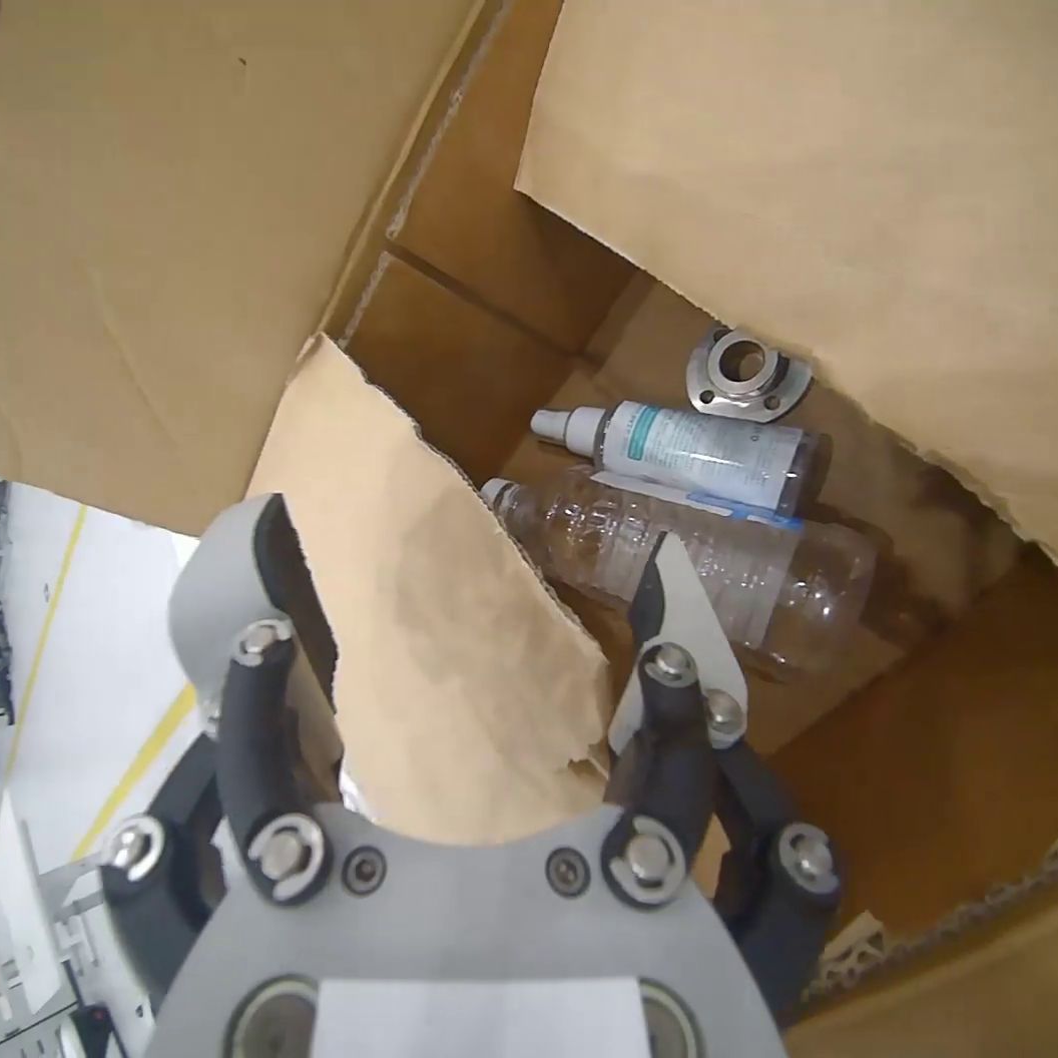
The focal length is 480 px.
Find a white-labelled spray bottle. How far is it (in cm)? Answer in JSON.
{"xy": [693, 453], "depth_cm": 21.9}
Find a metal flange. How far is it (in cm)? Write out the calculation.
Position in the image: (746, 373)
Edge pixels: (686, 365), (807, 387)
Size in the image = √((807 - 686)² + (387 - 365)²) = 123 px
Actual size ≈ 5.7 cm
Distance from the camera = focal length × actual size / size in the image = 480 × 5.7 / 123 = 22.2 cm
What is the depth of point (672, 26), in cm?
11.5
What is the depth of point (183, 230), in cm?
14.9
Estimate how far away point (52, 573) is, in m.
2.989
